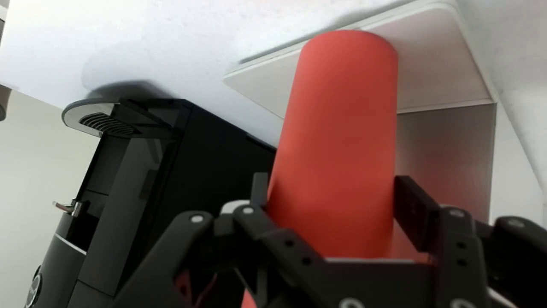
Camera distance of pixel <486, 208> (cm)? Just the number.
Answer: 18.7
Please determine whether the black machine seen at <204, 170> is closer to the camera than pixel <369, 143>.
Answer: no
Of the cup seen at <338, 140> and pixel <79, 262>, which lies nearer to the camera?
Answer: cup seen at <338, 140>
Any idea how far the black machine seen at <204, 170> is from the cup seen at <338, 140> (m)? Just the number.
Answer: 0.287
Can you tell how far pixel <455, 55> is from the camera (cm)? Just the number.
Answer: 17.2
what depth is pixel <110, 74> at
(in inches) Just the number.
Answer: 14.9
